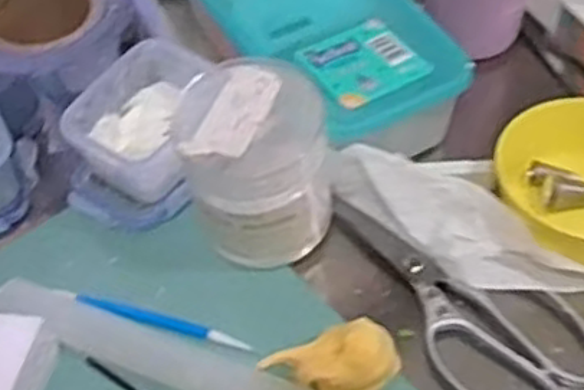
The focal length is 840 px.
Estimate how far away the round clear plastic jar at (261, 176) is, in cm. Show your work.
Opposite edges: (255, 59), (255, 269)
Physical size ≈ 13.2 cm
Size in pixels = 269 - 59 = 210 px
Depth = focal length × physical size / size in pixels = 840 × 13.2 / 210 = 52.8 cm
